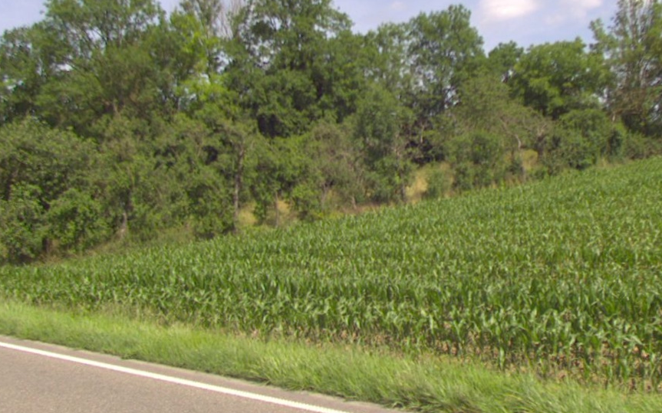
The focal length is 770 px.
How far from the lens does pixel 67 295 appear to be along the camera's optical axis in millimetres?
21631

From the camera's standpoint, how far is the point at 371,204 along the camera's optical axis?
45975 millimetres

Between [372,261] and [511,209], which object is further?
[511,209]

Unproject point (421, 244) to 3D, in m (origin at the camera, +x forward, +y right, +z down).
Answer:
(26.58, 3.15, 1.31)

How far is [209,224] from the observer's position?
39509 millimetres

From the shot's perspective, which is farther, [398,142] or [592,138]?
[592,138]

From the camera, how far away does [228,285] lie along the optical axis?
62.2ft

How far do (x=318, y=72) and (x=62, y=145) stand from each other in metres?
27.1

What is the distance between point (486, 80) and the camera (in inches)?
2295

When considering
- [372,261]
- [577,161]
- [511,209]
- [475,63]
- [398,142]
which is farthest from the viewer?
[475,63]

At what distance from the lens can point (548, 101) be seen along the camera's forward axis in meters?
78.1

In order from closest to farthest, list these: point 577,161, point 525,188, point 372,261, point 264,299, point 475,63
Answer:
point 264,299 < point 372,261 < point 525,188 < point 577,161 < point 475,63

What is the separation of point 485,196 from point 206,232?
17686 millimetres

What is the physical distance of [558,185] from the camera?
44786 mm

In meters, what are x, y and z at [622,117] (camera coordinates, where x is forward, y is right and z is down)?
(65.78, 25.08, -7.44)

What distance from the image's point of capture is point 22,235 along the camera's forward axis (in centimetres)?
3443

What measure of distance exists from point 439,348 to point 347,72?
5201 centimetres

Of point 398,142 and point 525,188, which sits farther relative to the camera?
point 525,188

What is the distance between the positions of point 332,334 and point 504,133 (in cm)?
4243

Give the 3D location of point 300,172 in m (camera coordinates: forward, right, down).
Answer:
(43.08, -1.72, -1.89)

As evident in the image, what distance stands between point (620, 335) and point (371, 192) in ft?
114

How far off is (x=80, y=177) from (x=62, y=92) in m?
28.8

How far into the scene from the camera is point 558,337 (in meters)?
11.4
